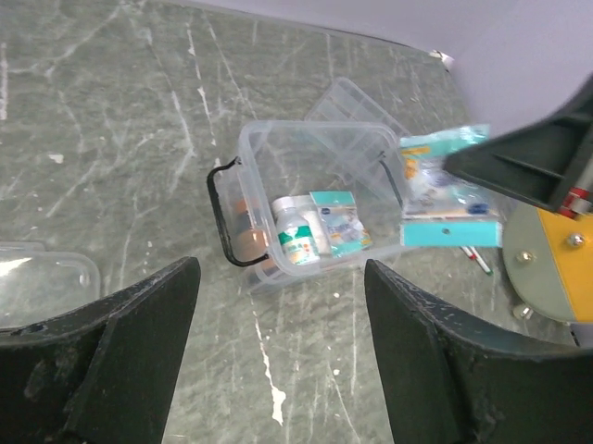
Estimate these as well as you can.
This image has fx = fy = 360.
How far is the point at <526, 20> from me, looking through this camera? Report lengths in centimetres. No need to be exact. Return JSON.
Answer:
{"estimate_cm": 74}
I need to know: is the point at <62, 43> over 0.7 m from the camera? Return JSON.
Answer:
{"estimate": false}
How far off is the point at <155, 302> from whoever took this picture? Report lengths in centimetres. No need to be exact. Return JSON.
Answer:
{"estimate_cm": 11}
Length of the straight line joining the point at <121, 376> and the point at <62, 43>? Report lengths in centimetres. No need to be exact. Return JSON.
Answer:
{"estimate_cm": 50}
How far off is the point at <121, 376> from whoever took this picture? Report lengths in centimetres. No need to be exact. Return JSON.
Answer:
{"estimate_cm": 9}
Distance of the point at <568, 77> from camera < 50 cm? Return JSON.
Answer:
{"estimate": false}
